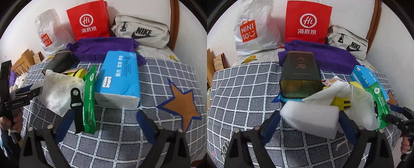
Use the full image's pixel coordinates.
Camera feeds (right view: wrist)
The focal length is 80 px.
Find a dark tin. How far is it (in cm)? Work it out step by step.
Pixel: (299, 72)
Opposite edges: (280, 76), (320, 72)
Size in pixels = √((320 − 280)² + (76 − 72)²) = 40 px
Physical size ≈ 7.9 cm
Distance from the camera = focal length × physical size ÷ size in pixels = 80 × 7.9 ÷ 40 = 15.8 cm
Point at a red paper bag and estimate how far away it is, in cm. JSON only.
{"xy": [307, 21], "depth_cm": 28.8}
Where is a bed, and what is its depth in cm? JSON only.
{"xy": [245, 90], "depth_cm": 16.6}
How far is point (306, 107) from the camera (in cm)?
10.1
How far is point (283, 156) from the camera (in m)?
0.090
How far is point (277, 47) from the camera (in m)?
0.339
